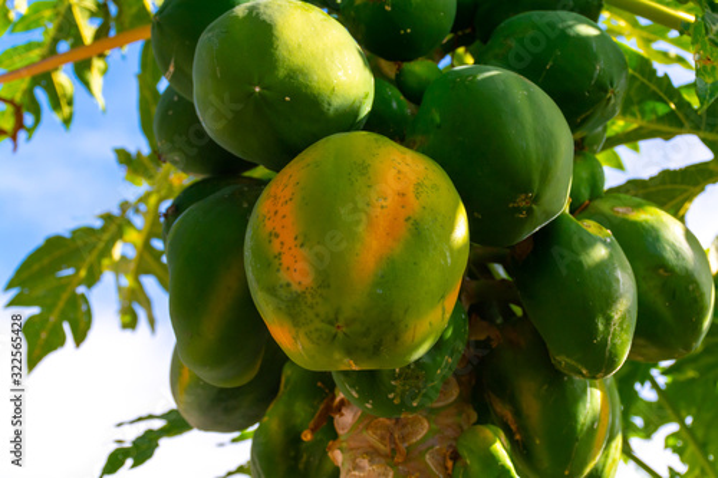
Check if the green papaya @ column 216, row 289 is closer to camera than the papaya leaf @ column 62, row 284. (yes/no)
yes

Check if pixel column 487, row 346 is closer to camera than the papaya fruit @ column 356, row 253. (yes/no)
no

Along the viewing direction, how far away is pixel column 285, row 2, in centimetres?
approximately 71 centimetres

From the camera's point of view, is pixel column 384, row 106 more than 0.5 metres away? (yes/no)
yes

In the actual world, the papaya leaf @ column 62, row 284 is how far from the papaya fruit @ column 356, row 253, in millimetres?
approximately 763 millimetres

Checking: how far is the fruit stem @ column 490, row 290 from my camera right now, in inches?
approximately 31 inches

